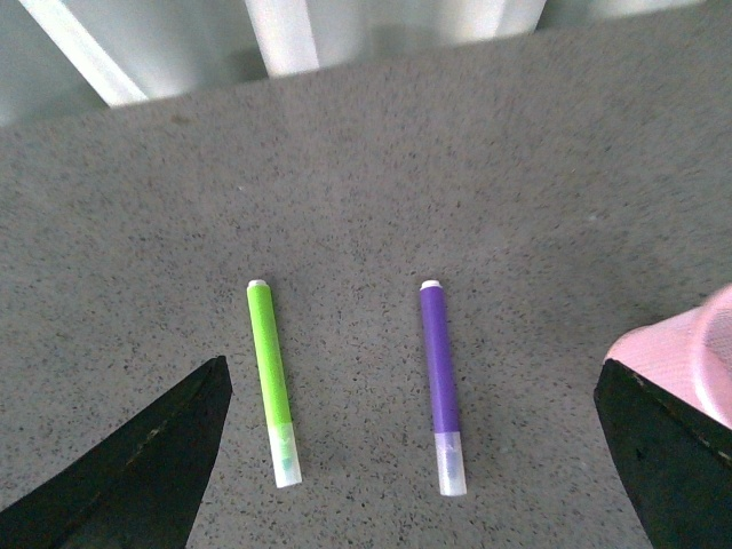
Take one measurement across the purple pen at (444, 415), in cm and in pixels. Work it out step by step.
Real size ~ 13.5 cm
Edge pixels: (431, 280), (453, 495)
Size in pixels = sqrt((453 - 431)**2 + (495 - 280)**2) = 216 px
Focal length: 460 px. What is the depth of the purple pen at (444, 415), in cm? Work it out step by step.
Distance = focal length * real size / size in pixels = 460 * 13.5 / 216 = 28.8 cm
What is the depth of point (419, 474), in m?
0.280
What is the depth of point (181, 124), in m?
0.378
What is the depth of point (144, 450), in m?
0.069
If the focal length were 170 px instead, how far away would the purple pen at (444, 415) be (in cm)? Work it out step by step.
Distance = focal length * real size / size in pixels = 170 * 13.5 / 216 = 10.6 cm
